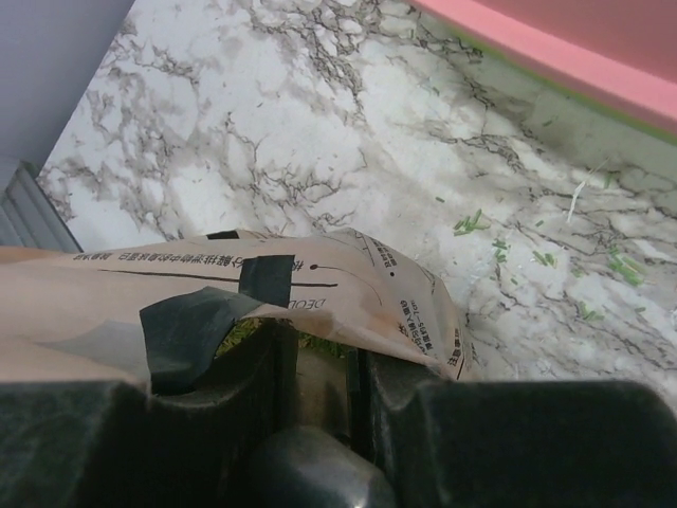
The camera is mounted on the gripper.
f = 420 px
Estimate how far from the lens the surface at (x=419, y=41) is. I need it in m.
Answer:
The surface at (x=419, y=41) sits about 0.303 metres away.
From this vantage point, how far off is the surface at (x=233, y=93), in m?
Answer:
About 0.385 metres.
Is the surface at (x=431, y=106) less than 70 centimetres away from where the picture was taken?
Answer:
Yes.
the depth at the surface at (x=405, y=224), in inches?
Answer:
Close to 11.2 inches.
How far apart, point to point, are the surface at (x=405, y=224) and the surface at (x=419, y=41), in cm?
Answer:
About 13.7 centimetres.
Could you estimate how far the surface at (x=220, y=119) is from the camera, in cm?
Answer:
Looks like 38.8 centimetres.
